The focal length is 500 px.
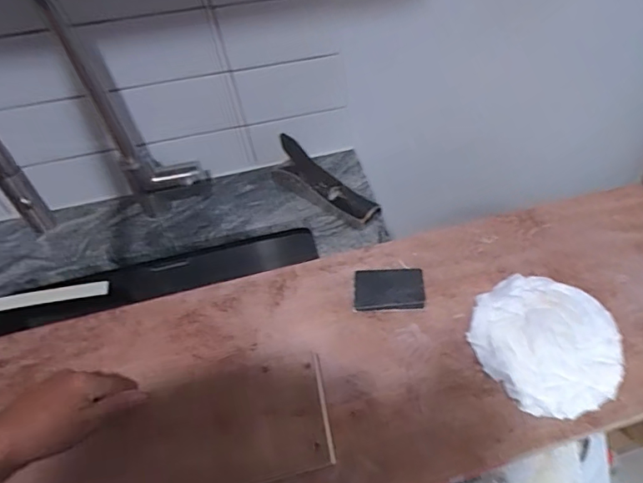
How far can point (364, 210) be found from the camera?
2.493ft

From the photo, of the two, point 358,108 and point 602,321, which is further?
point 358,108

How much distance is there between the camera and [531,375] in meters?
0.56

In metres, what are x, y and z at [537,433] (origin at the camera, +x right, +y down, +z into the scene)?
(0.236, 0.209, 0.524)

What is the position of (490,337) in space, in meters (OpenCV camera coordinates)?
(0.208, 0.118, 0.592)

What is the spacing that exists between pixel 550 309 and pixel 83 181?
72.9cm

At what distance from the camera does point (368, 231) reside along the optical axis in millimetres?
761

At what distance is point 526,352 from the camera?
0.58 meters

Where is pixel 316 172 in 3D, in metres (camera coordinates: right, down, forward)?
(-0.005, -0.116, 0.836)

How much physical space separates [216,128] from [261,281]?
11.03 inches

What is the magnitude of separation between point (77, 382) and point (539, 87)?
927 millimetres

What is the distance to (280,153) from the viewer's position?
880 millimetres

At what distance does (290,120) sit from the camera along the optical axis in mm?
840

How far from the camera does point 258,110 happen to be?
81.5 cm

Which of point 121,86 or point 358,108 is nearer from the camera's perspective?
point 121,86

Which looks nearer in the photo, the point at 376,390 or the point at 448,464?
the point at 448,464

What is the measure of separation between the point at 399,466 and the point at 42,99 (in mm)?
675

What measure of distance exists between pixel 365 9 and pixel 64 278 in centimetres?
60.6

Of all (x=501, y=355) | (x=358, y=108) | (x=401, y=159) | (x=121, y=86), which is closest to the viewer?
(x=501, y=355)

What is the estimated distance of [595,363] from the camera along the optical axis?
1.824ft

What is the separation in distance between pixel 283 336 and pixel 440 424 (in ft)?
0.72

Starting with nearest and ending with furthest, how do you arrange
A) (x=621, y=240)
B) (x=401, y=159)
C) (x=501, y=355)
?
(x=501, y=355) → (x=621, y=240) → (x=401, y=159)

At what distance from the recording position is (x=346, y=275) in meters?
0.70
